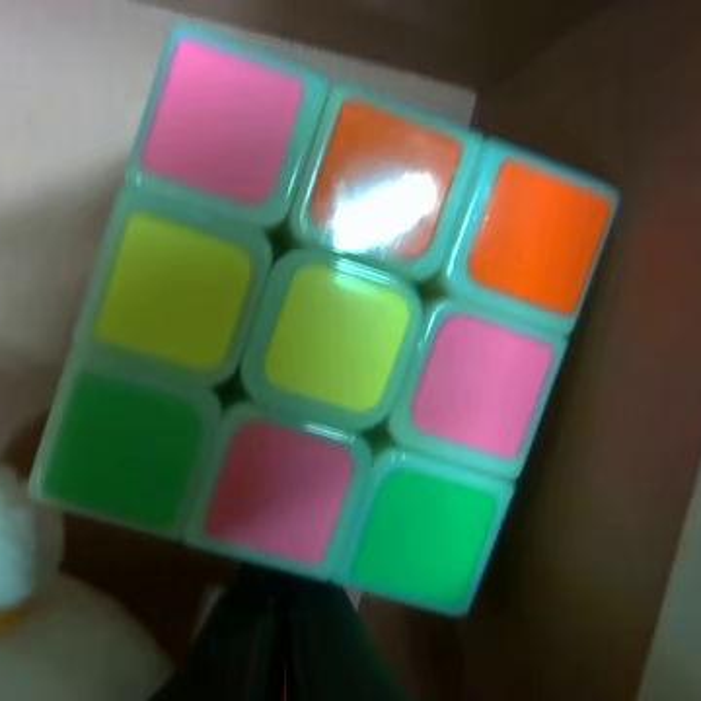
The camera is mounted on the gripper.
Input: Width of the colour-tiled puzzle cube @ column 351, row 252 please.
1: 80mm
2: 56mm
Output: 2
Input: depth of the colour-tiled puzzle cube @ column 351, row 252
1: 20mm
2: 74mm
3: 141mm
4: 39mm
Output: 2
